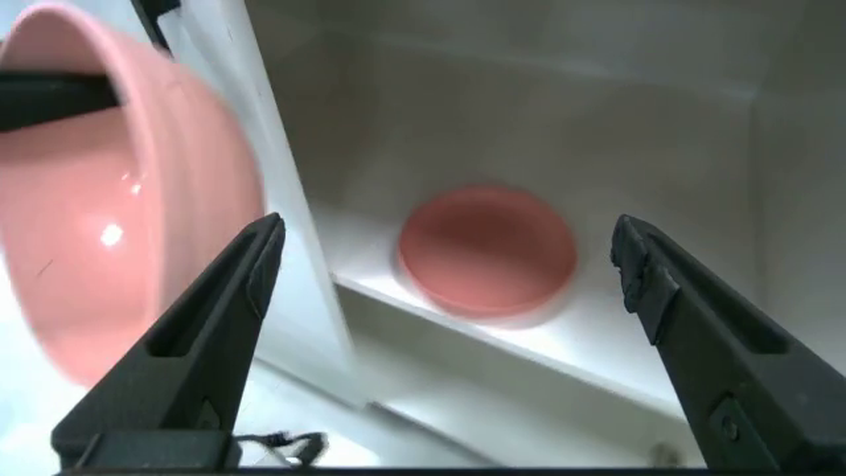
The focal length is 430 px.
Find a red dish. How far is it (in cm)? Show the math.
Pixel: (487, 251)
Edge pixels: (397, 255), (576, 255)
Size in pixels = 576 - 397 = 179 px
True size: about 16.0 cm
Depth = focal length * true size / size in pixels = 430 * 16.0 / 179 = 38.4 cm
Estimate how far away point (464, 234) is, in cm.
40.7
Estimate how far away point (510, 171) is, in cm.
48.3
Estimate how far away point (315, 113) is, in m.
0.593
